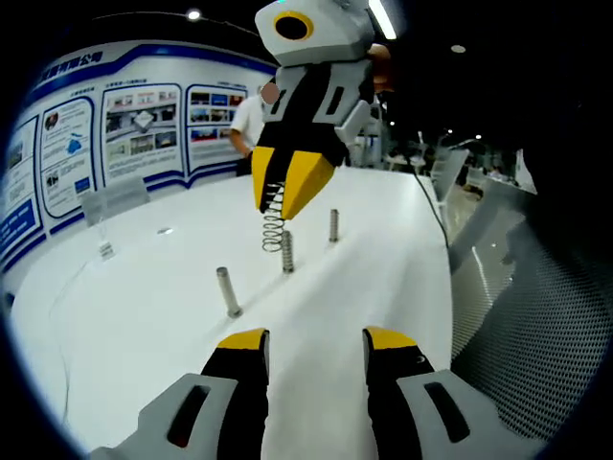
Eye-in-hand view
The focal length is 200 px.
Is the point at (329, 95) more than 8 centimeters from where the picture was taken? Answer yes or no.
yes

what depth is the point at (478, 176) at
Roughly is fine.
372 centimeters

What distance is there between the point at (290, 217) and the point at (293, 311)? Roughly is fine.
12 centimeters

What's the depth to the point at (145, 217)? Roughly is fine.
54 centimeters

